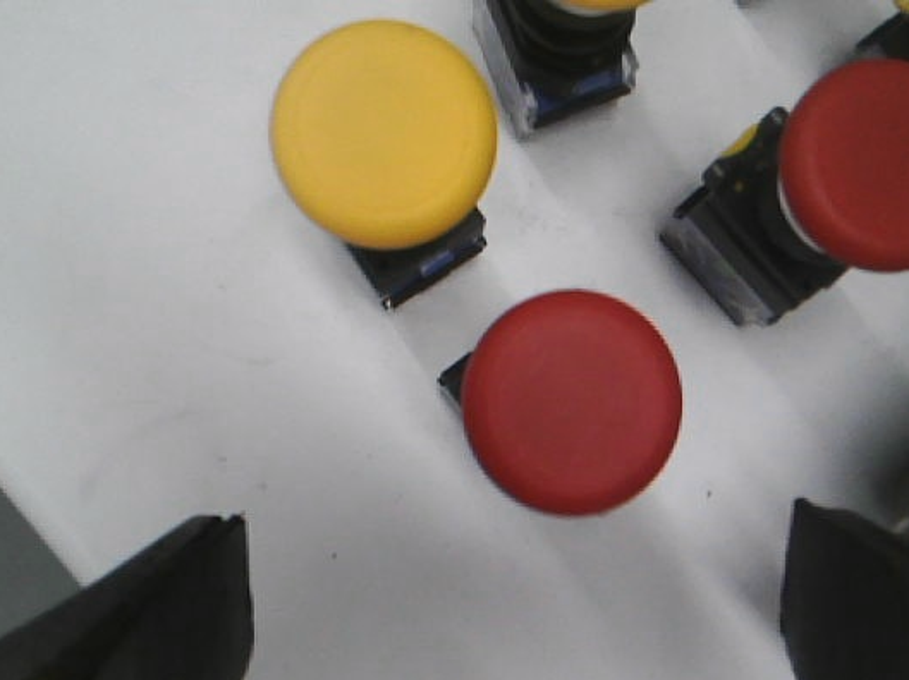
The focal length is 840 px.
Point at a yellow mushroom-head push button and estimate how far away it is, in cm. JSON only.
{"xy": [559, 55], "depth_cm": 18.6}
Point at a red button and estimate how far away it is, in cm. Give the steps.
Pixel: (571, 387)
Edges: (522, 303), (622, 502)
Size in pixels = √((622 − 522)² + (502 − 303)²) = 223 px
Real size ≈ 3.8 cm
Distance from the camera = focal length × real size ÷ size in pixels = 840 × 3.8 ÷ 223 = 14.3 cm
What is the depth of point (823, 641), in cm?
11.0
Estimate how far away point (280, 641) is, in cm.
20.9
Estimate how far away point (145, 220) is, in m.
0.212
